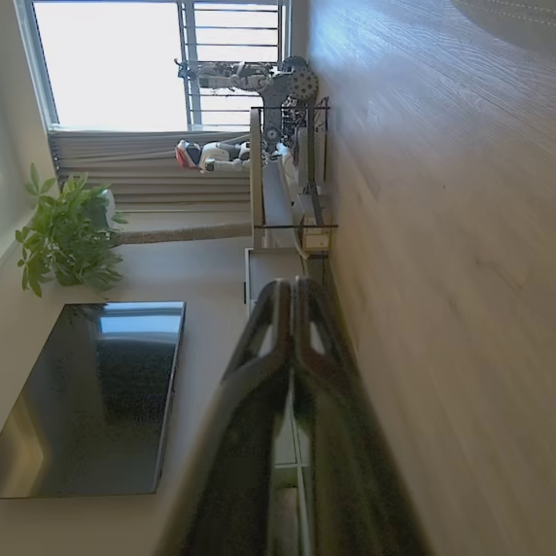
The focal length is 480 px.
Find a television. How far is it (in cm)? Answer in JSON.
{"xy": [93, 397], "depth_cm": 241.1}
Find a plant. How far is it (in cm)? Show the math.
Position in the image: (66, 240)
Edges: (67, 286), (71, 176)
Size in pixels = √((71 - 67)² + (286 - 176)²) = 110 px
Actual size ≈ 78.7 cm
Depth = focal length · actual size / size in pixels = 480 · 78.7 / 110 = 343.4 cm
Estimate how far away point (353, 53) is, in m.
2.118
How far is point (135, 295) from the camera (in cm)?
310.1
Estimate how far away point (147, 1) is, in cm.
372.8
